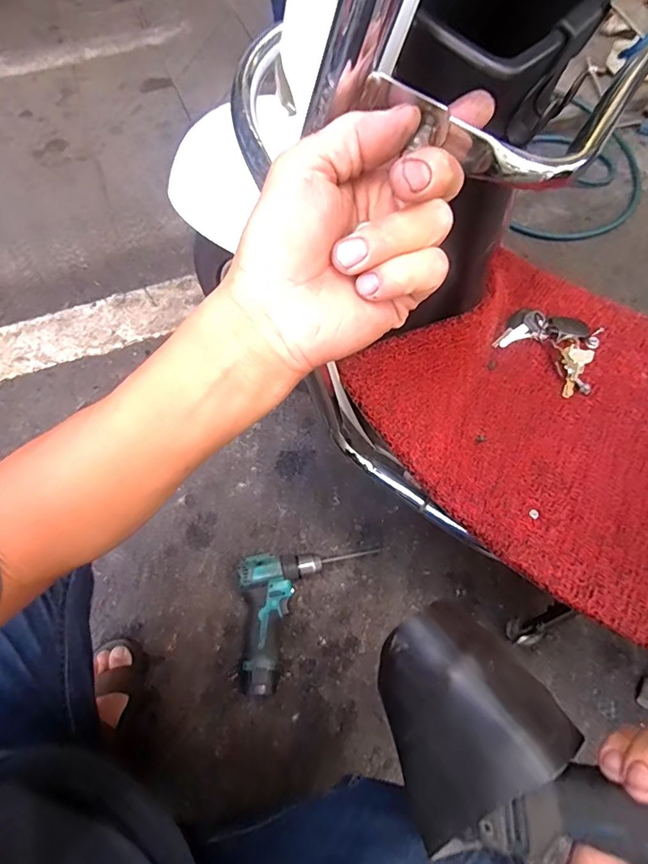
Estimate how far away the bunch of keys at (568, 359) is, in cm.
62.4
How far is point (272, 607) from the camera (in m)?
0.711
